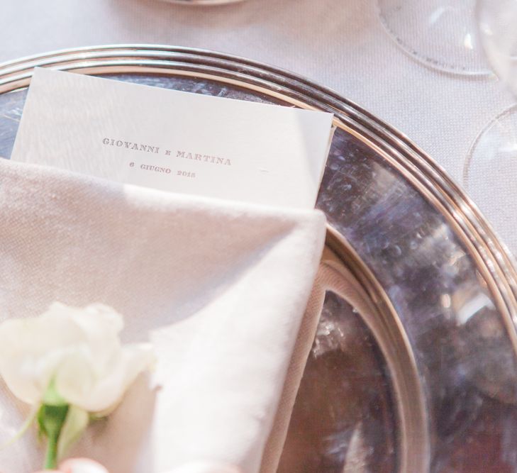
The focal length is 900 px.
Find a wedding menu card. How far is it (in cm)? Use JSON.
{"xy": [173, 139], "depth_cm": 32.7}
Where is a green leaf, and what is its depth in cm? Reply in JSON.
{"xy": [71, 429], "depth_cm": 26.7}
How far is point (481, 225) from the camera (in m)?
0.315
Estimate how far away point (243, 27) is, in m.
0.389
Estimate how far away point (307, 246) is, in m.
0.284
